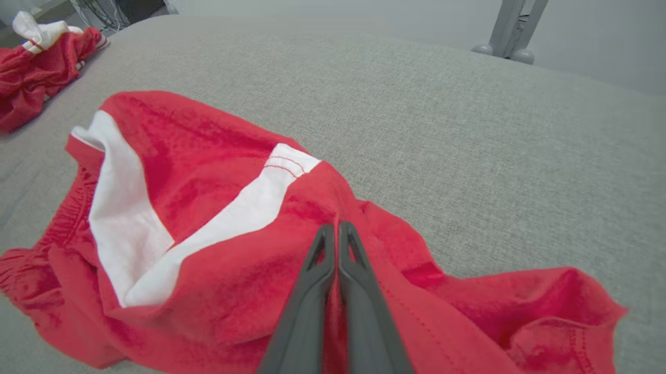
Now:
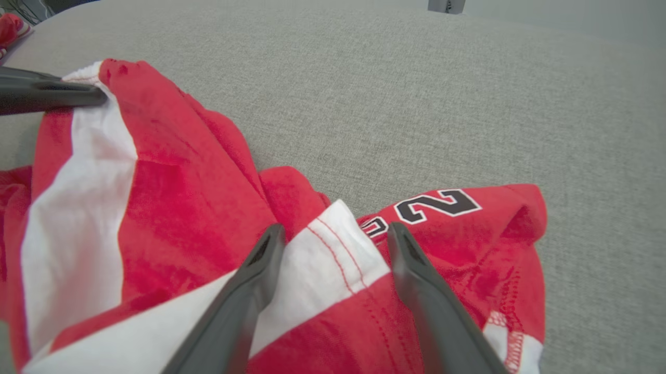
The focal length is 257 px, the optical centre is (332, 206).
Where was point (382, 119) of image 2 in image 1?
[455, 194]
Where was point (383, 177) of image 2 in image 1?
[455, 265]
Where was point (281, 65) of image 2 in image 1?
[350, 118]
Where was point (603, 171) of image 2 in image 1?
out of view
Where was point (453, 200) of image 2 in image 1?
moved
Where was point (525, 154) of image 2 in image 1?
[608, 255]
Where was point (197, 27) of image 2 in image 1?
[267, 62]
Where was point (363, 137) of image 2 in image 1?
[435, 214]
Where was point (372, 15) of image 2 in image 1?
[443, 63]
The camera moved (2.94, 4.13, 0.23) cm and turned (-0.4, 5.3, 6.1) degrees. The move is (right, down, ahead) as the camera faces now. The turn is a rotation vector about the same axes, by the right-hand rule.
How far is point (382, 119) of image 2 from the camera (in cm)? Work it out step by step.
Match in image 1: (455, 194)
Lens distortion: small
Without the rotation = (455, 194) rotated by (0.4, -5.3, -6.1) degrees = (425, 181)
Shift in y = 181 - 119 = 62 px
Pixels from centre = 181 - 206 = -25 px
Depth = (focal length · move down - pixels from centre · move ahead) / shift = (257 · 4.13 - (-25) · 0.23) / 62 = (1061.41 - (-5.75)) / 62 = 1067.16 / 62 = 17.2 cm
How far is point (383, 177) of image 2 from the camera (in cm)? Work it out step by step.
Match in image 1: (455, 265)
Lens distortion: small
Without the rotation = (455, 265) rotated by (0.4, -5.3, -6.1) degrees = (432, 249)
Shift in y = 249 - 177 = 72 px
Pixels from centre = 249 - 206 = 43 px
Depth = (focal length · move down - pixels from centre · move ahead) / shift = (257 · 4.13 - 43 · 0.23) / 72 = (1061.41 - 9.89) / 72 = 1051.52 / 72 = 14.6 cm
